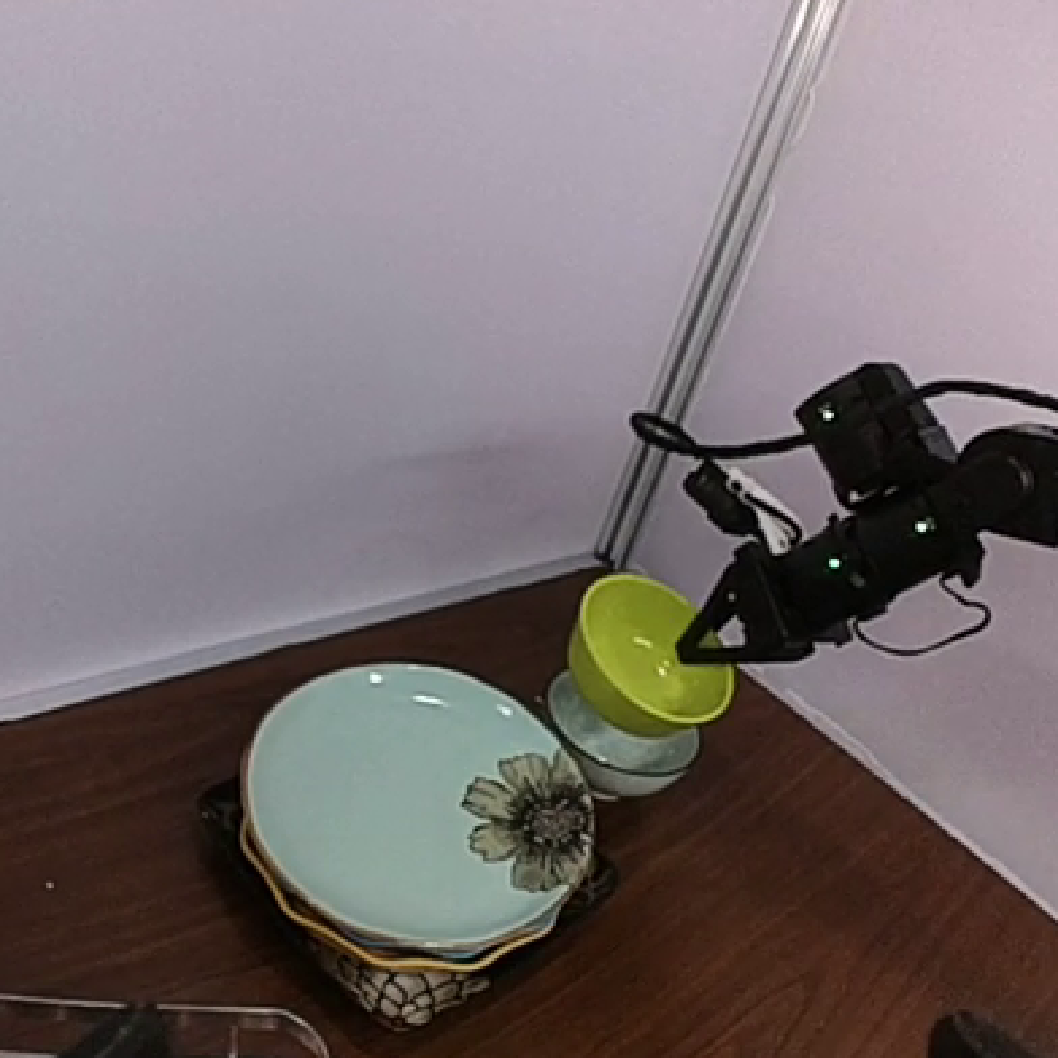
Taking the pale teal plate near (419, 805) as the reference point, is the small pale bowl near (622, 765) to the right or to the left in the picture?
right

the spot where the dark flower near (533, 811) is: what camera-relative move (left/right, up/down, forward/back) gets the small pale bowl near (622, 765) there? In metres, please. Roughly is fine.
left 0.06 metres, down 0.02 metres, back 0.06 metres

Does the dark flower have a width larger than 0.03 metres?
yes

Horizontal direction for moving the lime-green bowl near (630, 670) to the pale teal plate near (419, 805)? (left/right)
left

